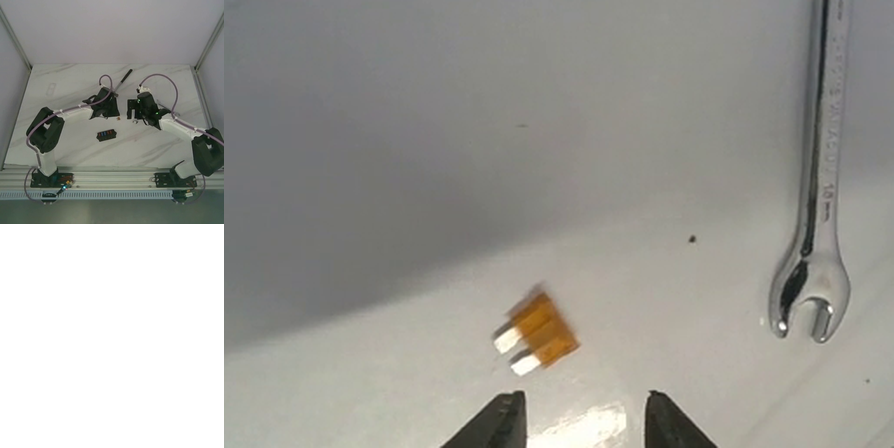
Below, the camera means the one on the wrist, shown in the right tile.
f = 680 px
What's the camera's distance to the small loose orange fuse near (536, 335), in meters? approximately 0.192 meters
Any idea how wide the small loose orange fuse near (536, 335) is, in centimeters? approximately 2.0 centimeters
